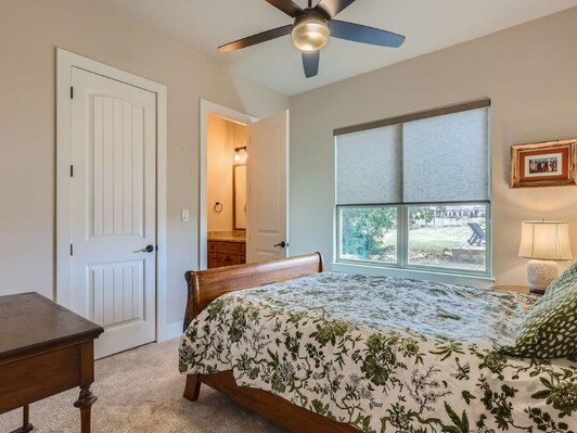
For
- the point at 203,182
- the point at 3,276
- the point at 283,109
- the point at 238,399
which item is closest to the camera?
the point at 238,399

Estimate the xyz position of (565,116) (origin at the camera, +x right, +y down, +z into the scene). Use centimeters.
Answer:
(221, -80, 268)

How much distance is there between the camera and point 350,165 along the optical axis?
13.0ft

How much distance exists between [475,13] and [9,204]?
371cm

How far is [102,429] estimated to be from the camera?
1.81m

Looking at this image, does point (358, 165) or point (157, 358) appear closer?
point (157, 358)

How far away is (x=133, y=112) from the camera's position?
2948 mm

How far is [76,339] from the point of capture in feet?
3.74

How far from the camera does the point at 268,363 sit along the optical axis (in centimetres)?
166

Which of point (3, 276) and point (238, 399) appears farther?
point (3, 276)

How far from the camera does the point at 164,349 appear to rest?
2936mm

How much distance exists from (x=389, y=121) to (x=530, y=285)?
2.04 meters

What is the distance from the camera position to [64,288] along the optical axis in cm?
255

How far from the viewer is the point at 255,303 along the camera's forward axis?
6.08ft

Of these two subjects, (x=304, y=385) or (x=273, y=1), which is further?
(x=273, y=1)

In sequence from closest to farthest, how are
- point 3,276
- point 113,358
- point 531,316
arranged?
point 531,316
point 3,276
point 113,358

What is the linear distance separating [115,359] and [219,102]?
2.61m

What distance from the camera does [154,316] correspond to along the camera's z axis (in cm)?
313

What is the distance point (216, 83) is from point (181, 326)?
2.52 metres

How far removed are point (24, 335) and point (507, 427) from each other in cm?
156

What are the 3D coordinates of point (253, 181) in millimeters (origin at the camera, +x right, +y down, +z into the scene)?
(-398, -395, 3866)

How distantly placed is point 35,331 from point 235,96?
321 cm

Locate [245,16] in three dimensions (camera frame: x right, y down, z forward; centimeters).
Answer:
(-35, -163, 279)
